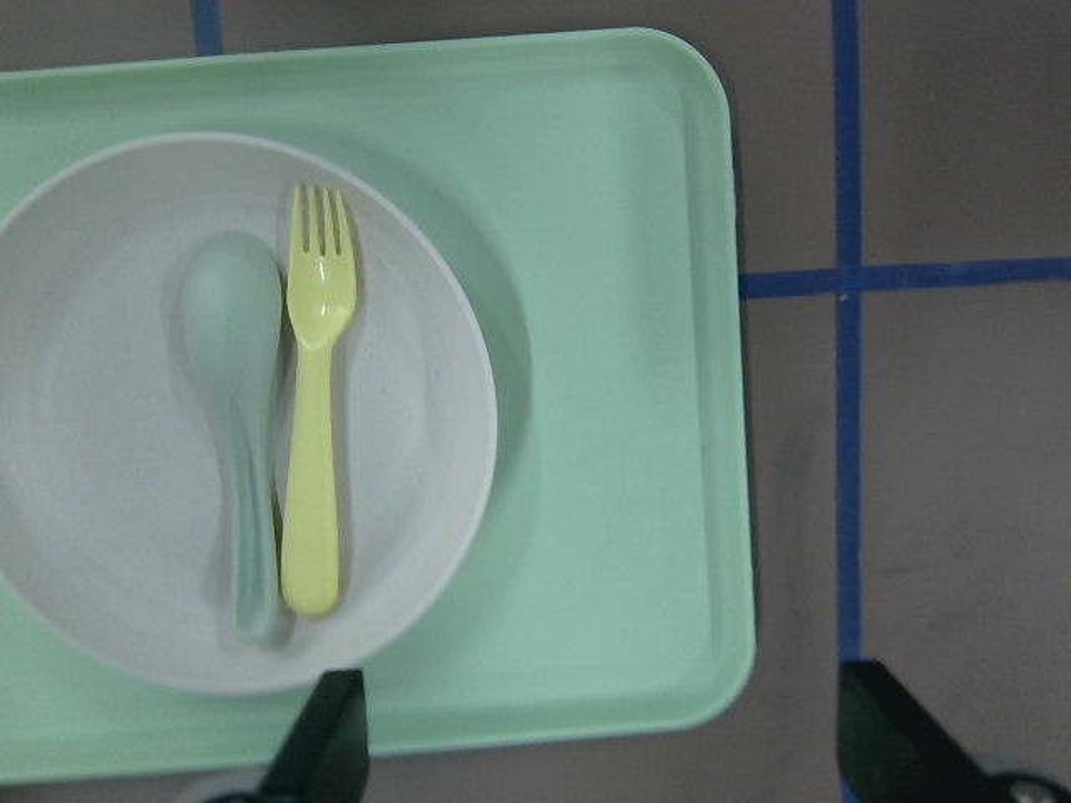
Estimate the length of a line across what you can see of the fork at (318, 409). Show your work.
Real size: about 16.2 cm
Edges: (314, 615), (324, 188)
Size in the image = sqrt((324 - 314)^2 + (615 - 188)^2) = 427 px
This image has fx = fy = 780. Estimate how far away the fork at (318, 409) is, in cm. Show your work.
Distance = focal length * real size / size in the image = 780 * 16.2 / 427 = 29.6 cm
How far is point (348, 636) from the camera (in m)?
0.311
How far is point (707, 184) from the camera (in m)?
0.297
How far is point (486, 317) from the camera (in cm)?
30.2
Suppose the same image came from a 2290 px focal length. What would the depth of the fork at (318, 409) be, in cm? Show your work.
Distance = focal length * real size / size in the image = 2290 * 16.2 / 427 = 86.9 cm
